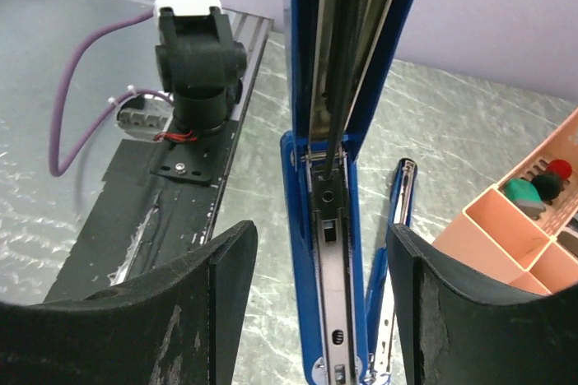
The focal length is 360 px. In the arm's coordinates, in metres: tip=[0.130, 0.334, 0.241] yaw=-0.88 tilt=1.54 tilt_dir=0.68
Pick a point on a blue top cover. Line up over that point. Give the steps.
Blue top cover: pixel (342, 64)
Going straight down, the gripper lands at: (321, 230)
Error right in the image ~ -0.009 m (measured parallel to the ground, though from here the point appears right of the landing spot)
Error up in the image ~ 0.013 m
Image right, in the arm's axes = (cos(yaw), sin(yaw)) = (cos(-0.88), sin(-0.88)) = (0.637, -0.771)
Image up, in the arm's axes = (-sin(yaw), cos(yaw)) = (0.771, 0.637)
Move = error right * image right + error up * image up = -0.009 * (0.637, -0.771) + 0.013 * (0.771, 0.637) = (0.004, 0.015) m
Target = tip + move = (0.130, 0.334) + (0.004, 0.015) = (0.134, 0.349) m
Distance to move = sqrt(0.004**2 + 0.015**2) = 0.016 m
Already lined up (within 0.02 m)? 0.016 < 0.02, so yes
